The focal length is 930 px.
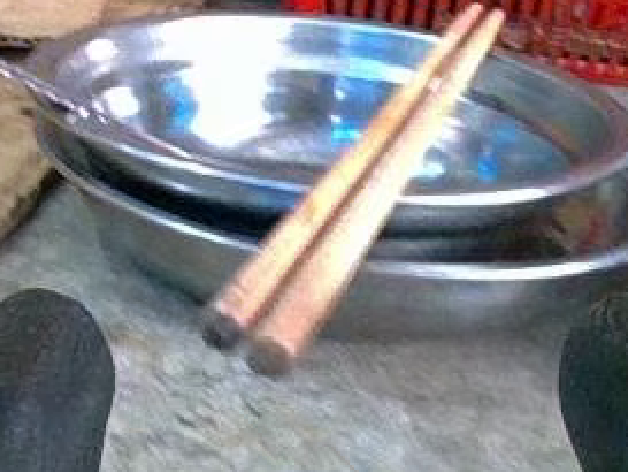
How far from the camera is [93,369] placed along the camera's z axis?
0.093 meters

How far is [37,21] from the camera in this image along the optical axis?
1.276 ft

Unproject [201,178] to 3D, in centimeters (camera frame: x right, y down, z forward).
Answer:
(-2.1, -1.1, 17.1)

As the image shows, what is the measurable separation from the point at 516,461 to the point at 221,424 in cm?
5.2

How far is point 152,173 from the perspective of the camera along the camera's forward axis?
177 millimetres

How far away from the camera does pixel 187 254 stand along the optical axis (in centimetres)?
17.7

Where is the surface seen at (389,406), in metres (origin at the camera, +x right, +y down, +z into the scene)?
(0.014, 0.032, 0.176)

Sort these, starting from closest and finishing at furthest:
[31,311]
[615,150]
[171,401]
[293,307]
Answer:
[31,311]
[293,307]
[171,401]
[615,150]

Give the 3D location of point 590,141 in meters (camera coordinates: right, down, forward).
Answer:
(0.066, -0.022, 0.227)

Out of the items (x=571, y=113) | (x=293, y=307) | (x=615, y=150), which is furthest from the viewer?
(x=571, y=113)

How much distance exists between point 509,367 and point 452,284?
0.036m

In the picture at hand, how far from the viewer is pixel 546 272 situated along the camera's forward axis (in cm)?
17.1

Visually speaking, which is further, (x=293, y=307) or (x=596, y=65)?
(x=596, y=65)

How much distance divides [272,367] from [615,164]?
11.2 centimetres

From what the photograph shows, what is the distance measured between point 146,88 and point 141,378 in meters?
0.103

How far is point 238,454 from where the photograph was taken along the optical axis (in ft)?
0.517

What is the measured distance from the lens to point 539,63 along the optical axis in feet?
0.847

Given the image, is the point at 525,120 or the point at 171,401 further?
the point at 525,120

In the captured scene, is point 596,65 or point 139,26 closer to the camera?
point 139,26

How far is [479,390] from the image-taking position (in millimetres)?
185

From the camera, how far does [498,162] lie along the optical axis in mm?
247

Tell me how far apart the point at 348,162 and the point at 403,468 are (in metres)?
0.053

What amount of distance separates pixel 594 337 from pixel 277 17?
0.648 feet
